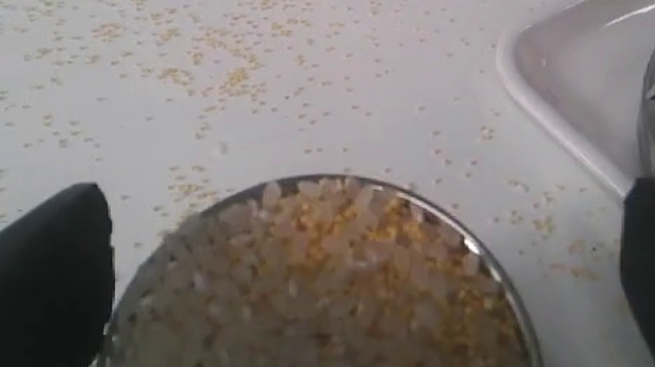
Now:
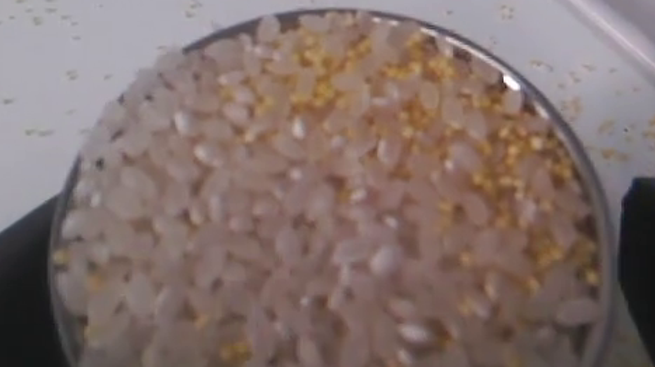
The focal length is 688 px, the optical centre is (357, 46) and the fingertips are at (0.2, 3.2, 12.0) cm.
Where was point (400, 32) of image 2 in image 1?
[380, 198]
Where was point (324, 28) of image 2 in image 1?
[318, 194]
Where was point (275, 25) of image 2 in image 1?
[277, 192]
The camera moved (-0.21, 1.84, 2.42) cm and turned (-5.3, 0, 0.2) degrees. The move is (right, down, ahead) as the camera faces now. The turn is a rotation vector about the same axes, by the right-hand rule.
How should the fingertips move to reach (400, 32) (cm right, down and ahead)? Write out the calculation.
Match in image 1: (380, 198)
Lens distortion: small
Without the rotation = (380, 198) rotated by (5.3, 0, -0.2) degrees = (380, 132)
Disparity in y = 132 - 32 = 100 px
Pixels from centre = 132 - 46 = 86 px
Depth = (focal length * move down - pixels from centre * move ahead) / disparity = (688 * 1.84 - 86 * 2.42) / 100 = (1265.92 - 208.12) / 100 = 1057.8 / 100 = 10.6 cm
Right of the camera = (x - centre x) * depth / focal length = (400 - 357) * 10.6 / 688 = 0.7 cm
Down from the camera = (y - centre y) * depth / focal length = (32 - 46) * 10.6 / 688 = -0.2 cm
Offset = (right, down, depth) - fingertips = (0.7, -0.2, 10.6) - (0.2, 3.2, 12.0) = (0.5, -3.4, -1.4) cm
Between the fingers? no
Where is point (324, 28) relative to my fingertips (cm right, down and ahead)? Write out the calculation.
Match in image 1: (318, 194)
Lens distortion: small
Without the rotation = (318, 194) rotated by (5.3, 0, -0.2) degrees = (319, 129)
Disparity in y = 129 - 28 = 101 px
Pixels from centre = 129 - 46 = 83 px
Depth = (focal length * move down - pixels from centre * move ahead) / disparity = (688 * 1.84 - 83 * 2.42) / 101 = (1265.92 - 200.86) / 101 = 1065.06 / 101 = 10.5 cm
Right of the camera = (x - centre x) * depth / focal length = (324 - 357) * 10.5 / 688 = -0.5 cm
Down from the camera = (y - centre y) * depth / focal length = (28 - 46) * 10.5 / 688 = -0.3 cm
Offset = (right, down, depth) - fingertips = (-0.5, -0.3, 10.5) - (0.2, 3.2, 12.0) = (-0.7, -3.5, -1.5) cm
Between the fingers? no
